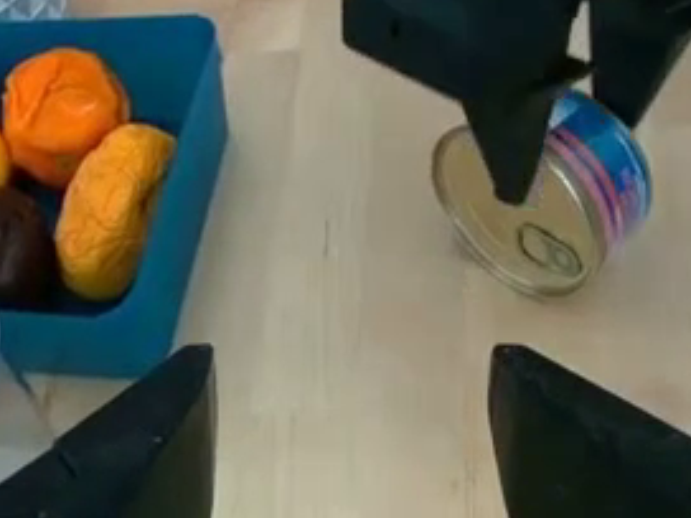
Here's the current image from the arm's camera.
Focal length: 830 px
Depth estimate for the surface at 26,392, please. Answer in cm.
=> 37.3 cm.
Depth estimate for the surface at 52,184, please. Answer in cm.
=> 41.9 cm.
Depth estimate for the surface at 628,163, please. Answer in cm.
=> 32.1 cm.
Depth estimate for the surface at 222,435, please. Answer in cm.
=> 34.4 cm.
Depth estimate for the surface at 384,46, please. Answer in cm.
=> 24.8 cm.
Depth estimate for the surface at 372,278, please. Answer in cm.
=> 37.7 cm.
